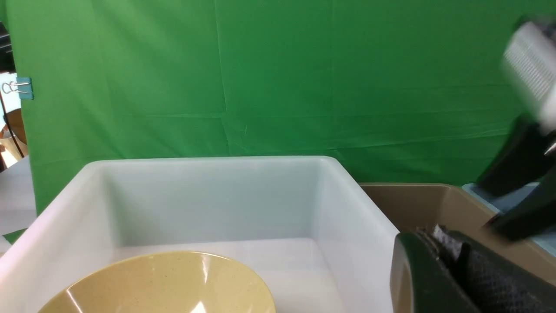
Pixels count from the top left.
what is distance of the spot at pixel (102, 265) to the camera
Answer in a sentence.
Answer: Looking through the camera, the spot at pixel (102, 265) is about 603 mm away.
what is distance of the green backdrop at (260, 78) to the camera
Answer in a sentence.
Answer: Looking through the camera, the green backdrop at (260, 78) is about 672 mm away.
what is distance of the spot at pixel (425, 92) to the camera
Answer in a sentence.
Answer: Looking through the camera, the spot at pixel (425, 92) is about 689 mm away.
what is distance of the spot at pixel (77, 26) to the camera
Answer in a sentence.
Answer: Looking through the camera, the spot at pixel (77, 26) is about 631 mm away.
